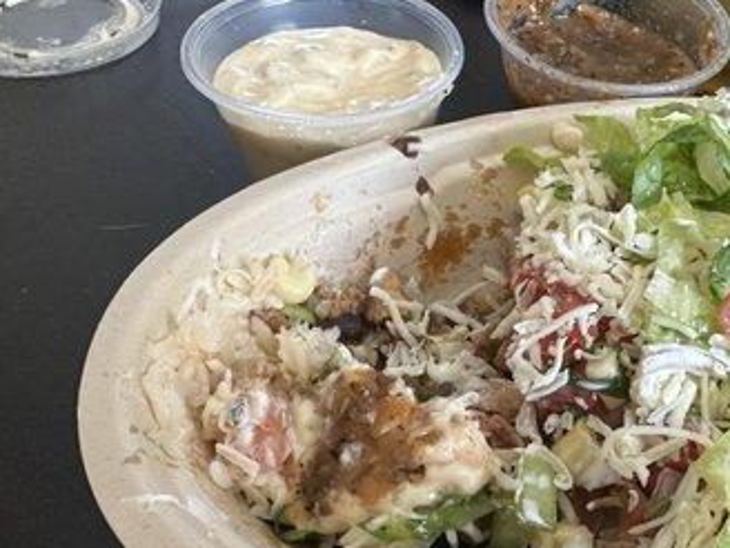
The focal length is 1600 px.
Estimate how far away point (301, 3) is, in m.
0.535
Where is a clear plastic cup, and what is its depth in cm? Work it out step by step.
Position in the image: (308, 12)
Edge pixels: (190, 79), (464, 52)
Apparent size = √((464 - 190)² + (79 - 52)²) = 275 px
Actual size ≈ 8.8 cm
Depth = focal length × actual size / apparent size = 1600 × 8.8 / 275 = 51.2 cm
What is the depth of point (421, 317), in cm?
45.0
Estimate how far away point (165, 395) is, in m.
0.391
